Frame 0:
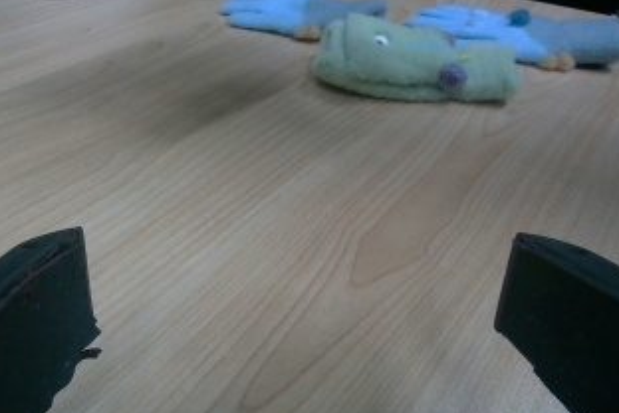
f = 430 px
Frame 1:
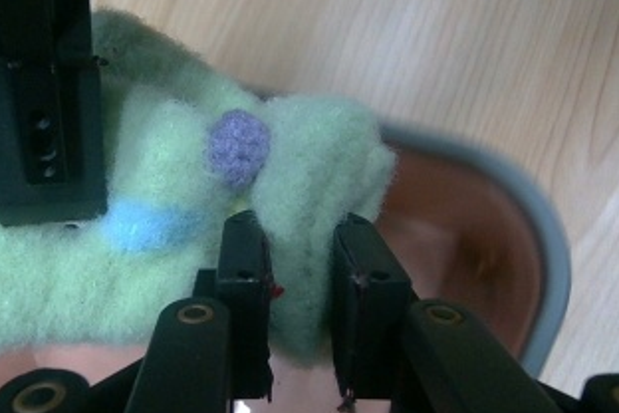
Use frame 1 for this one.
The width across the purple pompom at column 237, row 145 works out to 1.5 centimetres.
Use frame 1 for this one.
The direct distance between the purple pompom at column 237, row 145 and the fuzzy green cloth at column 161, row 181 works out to 1.9 centimetres.
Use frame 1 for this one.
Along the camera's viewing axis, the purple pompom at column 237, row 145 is 9.7 centimetres out.
